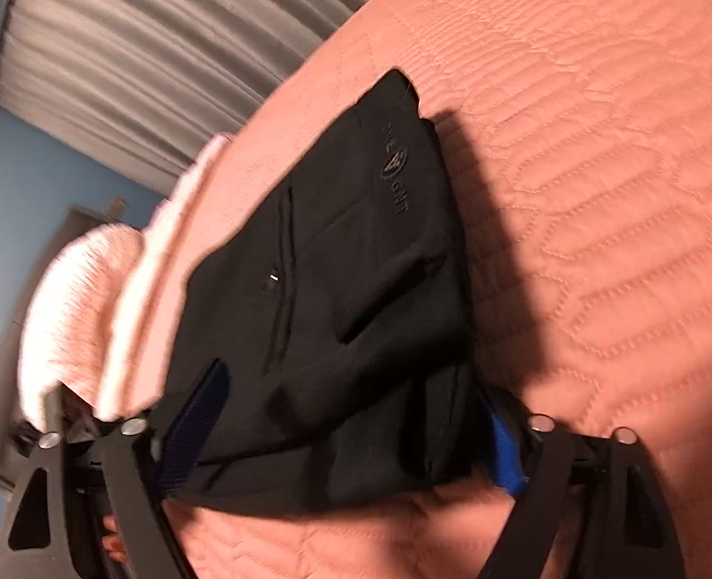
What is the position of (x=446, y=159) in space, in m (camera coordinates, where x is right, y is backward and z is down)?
(0.051, -0.169, -0.072)

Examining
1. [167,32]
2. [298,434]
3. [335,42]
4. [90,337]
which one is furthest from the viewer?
[167,32]

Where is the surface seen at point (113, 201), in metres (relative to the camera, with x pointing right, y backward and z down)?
(-1.442, -1.508, -0.498)

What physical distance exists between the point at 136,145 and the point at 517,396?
2011 millimetres

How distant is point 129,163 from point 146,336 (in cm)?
153.5

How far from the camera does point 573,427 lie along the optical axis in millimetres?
76

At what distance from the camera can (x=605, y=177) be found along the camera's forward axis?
95mm

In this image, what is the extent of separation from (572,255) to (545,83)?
11.0 centimetres

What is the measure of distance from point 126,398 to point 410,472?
2.230 ft

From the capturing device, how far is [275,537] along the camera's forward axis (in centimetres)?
13.2

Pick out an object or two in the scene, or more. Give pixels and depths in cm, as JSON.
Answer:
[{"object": "bedspread", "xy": [605, 188], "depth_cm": 9.4}]

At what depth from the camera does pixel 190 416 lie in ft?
0.29

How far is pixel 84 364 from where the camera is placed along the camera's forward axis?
67.8 centimetres

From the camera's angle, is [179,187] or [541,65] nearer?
[541,65]

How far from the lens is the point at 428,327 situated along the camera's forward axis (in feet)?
0.35

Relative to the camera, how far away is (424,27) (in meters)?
0.29

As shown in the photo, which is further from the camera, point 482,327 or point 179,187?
point 179,187

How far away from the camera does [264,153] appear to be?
492 millimetres
